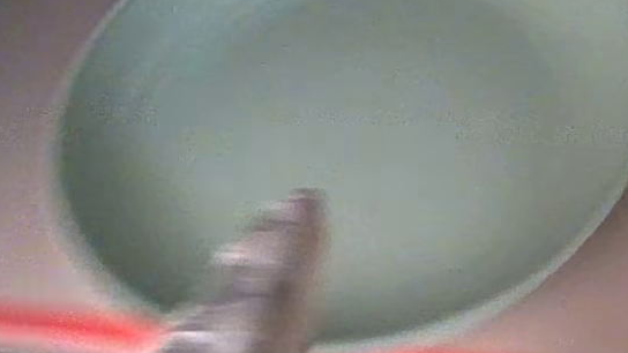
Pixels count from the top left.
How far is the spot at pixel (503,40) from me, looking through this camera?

The camera is 28 centimeters from the spot at pixel (503,40).

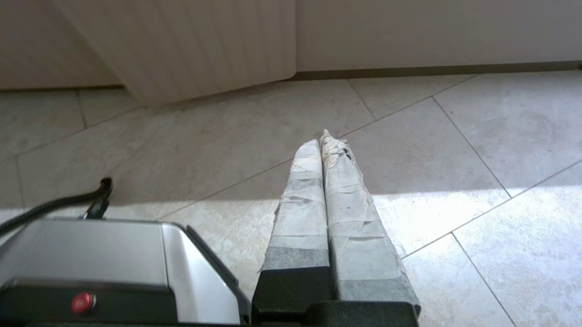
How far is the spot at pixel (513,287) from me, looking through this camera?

The camera is 67 centimeters from the spot at pixel (513,287).

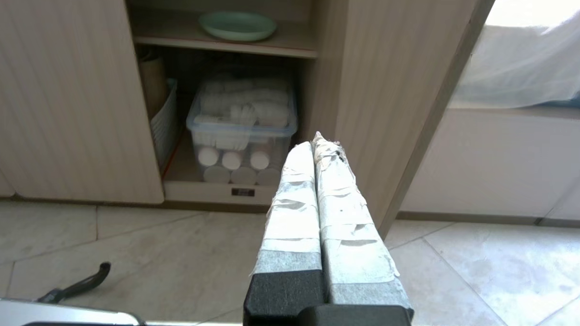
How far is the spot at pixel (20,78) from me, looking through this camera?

The camera is 67 centimeters from the spot at pixel (20,78).

